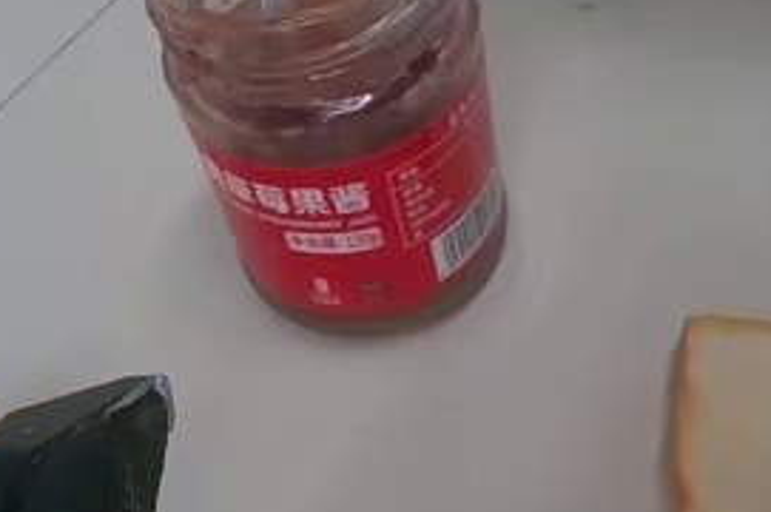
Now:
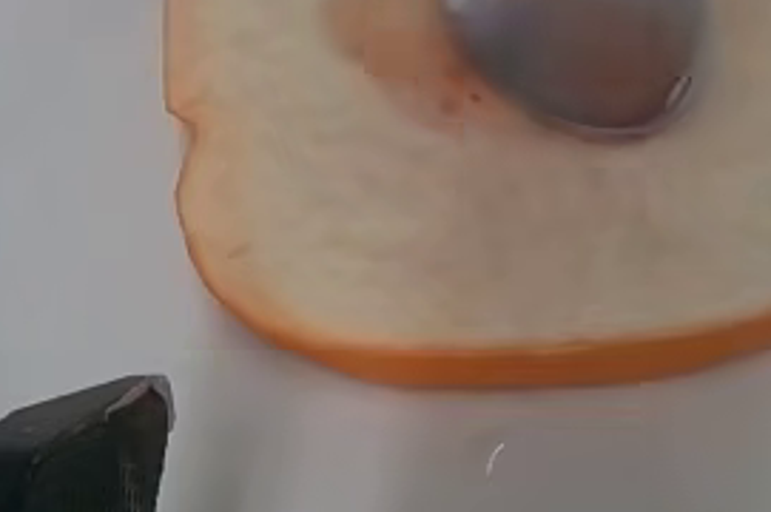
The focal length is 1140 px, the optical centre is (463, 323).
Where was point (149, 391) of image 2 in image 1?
on the gripper
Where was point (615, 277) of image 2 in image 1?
out of view
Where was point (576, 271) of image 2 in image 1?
out of view
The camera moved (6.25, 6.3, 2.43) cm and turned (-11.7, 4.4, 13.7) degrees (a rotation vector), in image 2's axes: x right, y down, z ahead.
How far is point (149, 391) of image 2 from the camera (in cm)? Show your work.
Same point in image 1: it moves with the camera, so can't triangulate
Depth by eye ~ 10.1 cm
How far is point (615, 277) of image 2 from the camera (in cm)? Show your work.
Same point in image 1: out of view, so can't triangulate
Depth by eye ~ 13.1 cm
